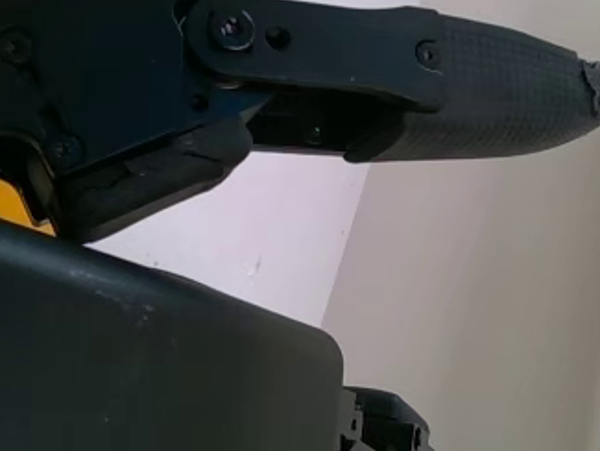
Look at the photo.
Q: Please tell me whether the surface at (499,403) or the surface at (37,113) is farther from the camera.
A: surface at (499,403)
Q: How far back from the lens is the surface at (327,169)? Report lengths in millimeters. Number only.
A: 608
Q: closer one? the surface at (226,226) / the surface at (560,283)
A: surface at (226,226)
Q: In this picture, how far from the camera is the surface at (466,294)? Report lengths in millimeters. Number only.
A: 692
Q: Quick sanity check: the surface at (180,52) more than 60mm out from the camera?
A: yep
